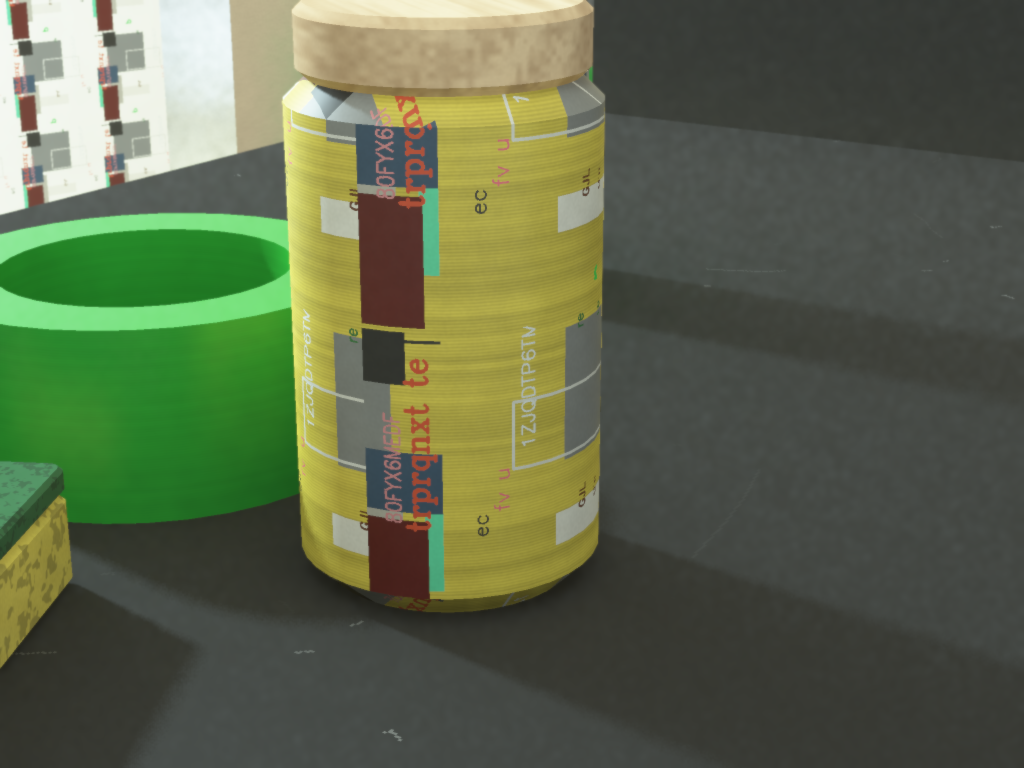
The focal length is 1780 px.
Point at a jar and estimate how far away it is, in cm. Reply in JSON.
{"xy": [446, 295], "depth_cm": 35.0}
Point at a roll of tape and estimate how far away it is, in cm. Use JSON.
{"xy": [151, 371], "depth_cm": 41.2}
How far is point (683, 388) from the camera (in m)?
0.51
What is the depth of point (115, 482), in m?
0.42
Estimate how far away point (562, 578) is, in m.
0.39
